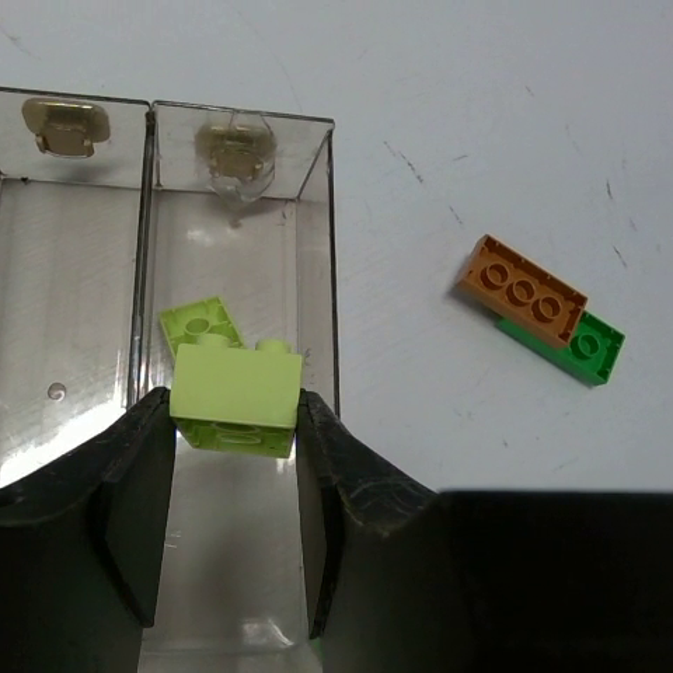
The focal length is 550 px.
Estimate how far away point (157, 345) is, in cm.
26.9
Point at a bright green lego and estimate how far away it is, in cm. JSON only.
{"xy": [233, 396], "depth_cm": 13.5}
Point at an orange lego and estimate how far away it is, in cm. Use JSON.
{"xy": [501, 279], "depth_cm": 29.0}
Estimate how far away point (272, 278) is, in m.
0.288
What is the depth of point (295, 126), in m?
0.242
